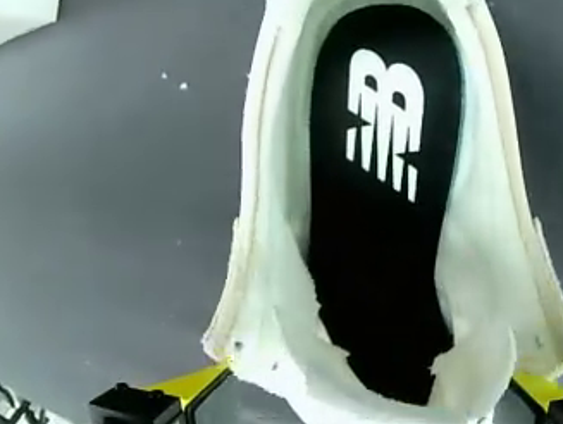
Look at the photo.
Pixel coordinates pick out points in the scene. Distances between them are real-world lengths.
Prompt: What's the as-the-crow-flies distance from pixel <148, 157> to pixel <543, 336>?
Response: 21.4cm

Prompt: Length of the straight line joining pixel <114, 6> and pixel <260, 164>?
Response: 17.9cm

Prompt: Pixel <181, 28> closer than pixel <479, 123>? Yes or no?
Response: no

